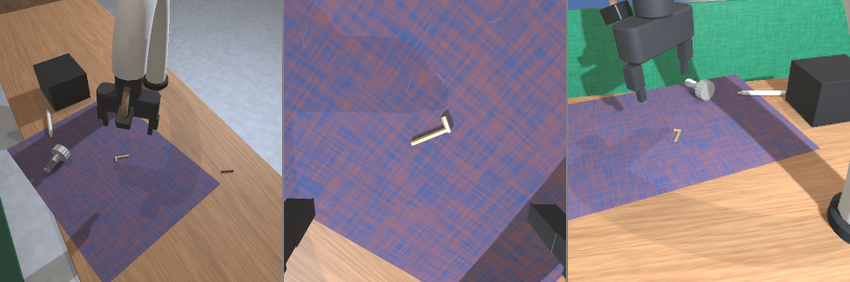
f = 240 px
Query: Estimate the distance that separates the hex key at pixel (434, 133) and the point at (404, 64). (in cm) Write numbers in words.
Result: Seven centimetres.
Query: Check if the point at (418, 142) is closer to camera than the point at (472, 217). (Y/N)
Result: Y.
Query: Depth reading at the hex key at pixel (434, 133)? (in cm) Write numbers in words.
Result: Twenty-three centimetres.
